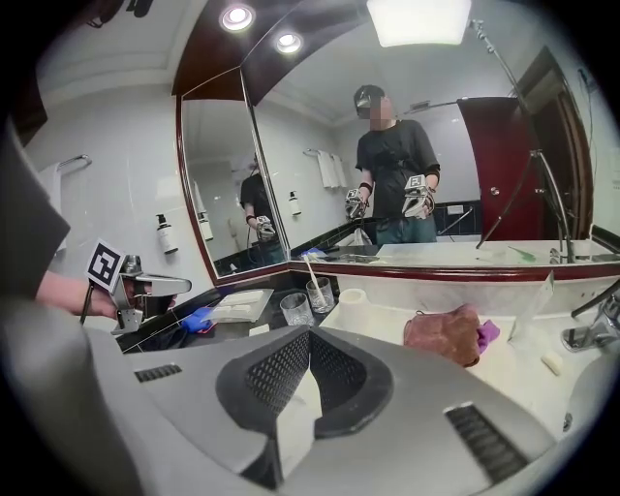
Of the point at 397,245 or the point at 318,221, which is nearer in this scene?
the point at 397,245

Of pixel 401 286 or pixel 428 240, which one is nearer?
pixel 401 286

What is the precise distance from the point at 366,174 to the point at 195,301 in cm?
118.9

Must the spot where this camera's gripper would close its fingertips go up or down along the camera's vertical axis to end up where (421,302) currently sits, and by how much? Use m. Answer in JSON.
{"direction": "down", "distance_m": 0.077}

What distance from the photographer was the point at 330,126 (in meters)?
1.468

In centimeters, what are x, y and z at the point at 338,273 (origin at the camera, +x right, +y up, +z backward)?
(8.5, -6.9, -44.9)

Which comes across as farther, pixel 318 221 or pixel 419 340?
pixel 318 221

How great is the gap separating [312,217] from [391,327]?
39.79 inches

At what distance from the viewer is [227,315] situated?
46.8cm

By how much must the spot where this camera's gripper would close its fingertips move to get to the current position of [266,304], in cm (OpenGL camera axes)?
(-17.4, -16.4, -45.7)

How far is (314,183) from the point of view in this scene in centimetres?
121.8

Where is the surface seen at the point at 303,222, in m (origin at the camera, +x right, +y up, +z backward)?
(-0.059, 0.225, -1.106)

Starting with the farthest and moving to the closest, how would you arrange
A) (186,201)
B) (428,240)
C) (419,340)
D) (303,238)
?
(303,238), (428,240), (186,201), (419,340)

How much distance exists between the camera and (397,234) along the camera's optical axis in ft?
2.826

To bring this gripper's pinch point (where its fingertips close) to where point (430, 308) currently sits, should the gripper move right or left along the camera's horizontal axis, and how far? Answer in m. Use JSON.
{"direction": "right", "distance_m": 0.308}

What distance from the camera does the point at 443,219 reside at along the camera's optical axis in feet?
5.487

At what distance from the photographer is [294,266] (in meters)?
0.583

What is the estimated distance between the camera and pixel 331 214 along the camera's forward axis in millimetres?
1409

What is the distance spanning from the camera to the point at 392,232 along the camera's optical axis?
876mm

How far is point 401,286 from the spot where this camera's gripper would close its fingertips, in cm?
32.8

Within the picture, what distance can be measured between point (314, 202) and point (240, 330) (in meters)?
1.071

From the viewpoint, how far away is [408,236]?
82.1cm

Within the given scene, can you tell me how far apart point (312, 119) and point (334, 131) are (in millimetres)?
429

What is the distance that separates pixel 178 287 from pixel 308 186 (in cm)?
114.8

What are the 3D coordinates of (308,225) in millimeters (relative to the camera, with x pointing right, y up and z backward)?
(-22, 210, -1149)

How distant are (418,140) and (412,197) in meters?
0.421

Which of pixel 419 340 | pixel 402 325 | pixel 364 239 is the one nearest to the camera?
pixel 419 340
